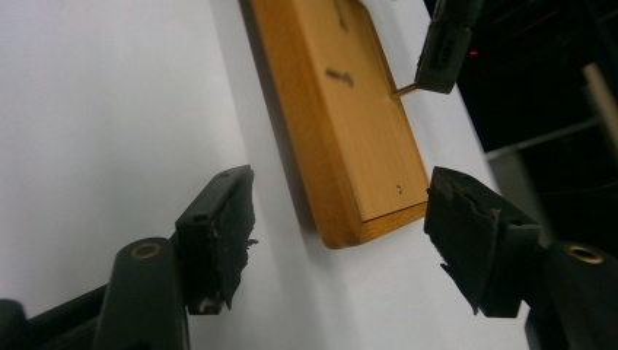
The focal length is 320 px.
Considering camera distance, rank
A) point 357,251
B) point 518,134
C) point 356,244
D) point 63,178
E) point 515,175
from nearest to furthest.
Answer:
point 63,178, point 356,244, point 357,251, point 515,175, point 518,134

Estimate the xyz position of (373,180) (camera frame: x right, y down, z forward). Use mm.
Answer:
(36, 3, 174)

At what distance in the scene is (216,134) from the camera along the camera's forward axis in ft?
0.478

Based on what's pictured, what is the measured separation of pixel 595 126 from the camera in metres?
1.359

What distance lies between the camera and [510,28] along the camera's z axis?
76.99 inches

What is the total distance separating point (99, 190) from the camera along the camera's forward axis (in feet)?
0.355

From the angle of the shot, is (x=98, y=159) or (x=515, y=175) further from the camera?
(x=515, y=175)

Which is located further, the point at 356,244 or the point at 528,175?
the point at 528,175

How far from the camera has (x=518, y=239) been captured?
6.5cm

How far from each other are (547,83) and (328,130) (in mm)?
1952

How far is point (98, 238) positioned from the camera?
104mm

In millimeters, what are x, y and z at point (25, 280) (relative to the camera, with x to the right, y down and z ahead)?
(-81, 30, 90)

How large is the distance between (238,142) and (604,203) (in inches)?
78.44

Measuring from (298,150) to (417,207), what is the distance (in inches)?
3.58

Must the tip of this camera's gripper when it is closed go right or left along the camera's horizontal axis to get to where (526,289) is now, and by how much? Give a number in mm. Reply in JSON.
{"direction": "right", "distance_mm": 38}

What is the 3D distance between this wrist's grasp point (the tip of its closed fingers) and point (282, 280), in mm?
59

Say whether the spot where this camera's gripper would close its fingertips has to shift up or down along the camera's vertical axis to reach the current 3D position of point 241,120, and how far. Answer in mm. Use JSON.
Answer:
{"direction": "up", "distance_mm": 34}

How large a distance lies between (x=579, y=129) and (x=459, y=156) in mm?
1488

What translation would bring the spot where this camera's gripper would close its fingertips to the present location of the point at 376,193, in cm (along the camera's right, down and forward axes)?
(2.8, 0.3, 5.9)

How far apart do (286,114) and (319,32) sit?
56 mm

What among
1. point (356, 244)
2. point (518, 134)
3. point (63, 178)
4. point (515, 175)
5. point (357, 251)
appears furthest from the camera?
point (518, 134)

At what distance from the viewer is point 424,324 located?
0.211 metres

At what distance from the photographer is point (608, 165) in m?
1.453

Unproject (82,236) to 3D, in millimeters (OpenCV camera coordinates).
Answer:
(-73, 20, 101)

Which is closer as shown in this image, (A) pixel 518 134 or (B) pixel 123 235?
(B) pixel 123 235

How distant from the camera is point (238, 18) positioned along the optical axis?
0.177 m

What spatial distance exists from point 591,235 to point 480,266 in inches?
80.78
